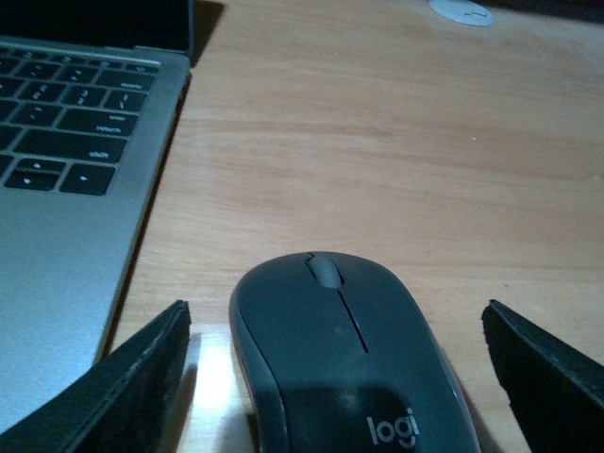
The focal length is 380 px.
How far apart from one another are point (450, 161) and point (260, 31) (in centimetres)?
18.7

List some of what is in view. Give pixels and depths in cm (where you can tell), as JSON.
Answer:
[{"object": "small white disc", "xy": [461, 12]}, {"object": "wooden desk", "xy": [396, 159], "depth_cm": 21.0}, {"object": "laptop", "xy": [65, 179], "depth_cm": 14.6}, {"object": "mouse", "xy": [350, 373], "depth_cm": 9.0}]

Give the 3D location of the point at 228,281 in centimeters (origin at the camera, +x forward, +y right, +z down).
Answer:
(14.1, -2.8, 1.9)

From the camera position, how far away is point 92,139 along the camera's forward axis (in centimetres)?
16.4

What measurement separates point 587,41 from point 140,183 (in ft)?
1.576

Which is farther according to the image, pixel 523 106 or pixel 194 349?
pixel 523 106

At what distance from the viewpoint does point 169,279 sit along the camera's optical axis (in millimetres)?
138

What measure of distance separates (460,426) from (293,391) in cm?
4.0

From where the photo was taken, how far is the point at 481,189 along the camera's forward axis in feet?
0.667

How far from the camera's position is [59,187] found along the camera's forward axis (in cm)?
14.3

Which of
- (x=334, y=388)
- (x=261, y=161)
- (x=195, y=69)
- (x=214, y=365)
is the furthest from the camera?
(x=195, y=69)

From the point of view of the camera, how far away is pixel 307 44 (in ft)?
0.963

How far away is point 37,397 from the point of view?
0.315ft

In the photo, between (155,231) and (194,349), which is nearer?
(194,349)

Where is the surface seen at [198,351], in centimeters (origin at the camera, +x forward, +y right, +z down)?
(12.2, -3.4, 3.9)

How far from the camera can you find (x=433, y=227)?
177 mm

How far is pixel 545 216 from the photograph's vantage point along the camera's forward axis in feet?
0.643

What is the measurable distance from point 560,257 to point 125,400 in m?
0.190
